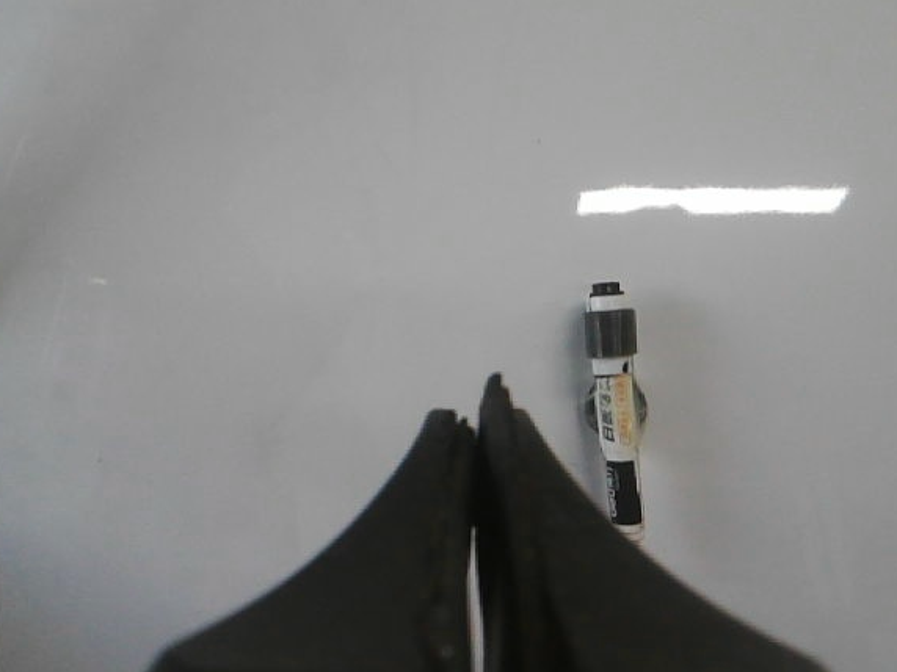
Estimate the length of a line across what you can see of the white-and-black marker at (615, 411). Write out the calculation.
Actual size: about 2.7 cm
Opposite edges: (587, 412), (645, 411)
Apparent size = sqrt((645 - 587)^2 + (412 - 411)^2) = 58 px
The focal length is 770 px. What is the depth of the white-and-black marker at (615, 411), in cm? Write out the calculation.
Depth = focal length * actual size / apparent size = 770 * 2.7 / 58 = 35.8 cm
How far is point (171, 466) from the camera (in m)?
0.390
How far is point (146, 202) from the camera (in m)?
0.389
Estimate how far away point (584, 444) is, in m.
0.373
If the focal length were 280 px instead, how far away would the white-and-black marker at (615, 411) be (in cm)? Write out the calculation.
Depth = focal length * actual size / apparent size = 280 * 2.7 / 58 = 13.0 cm
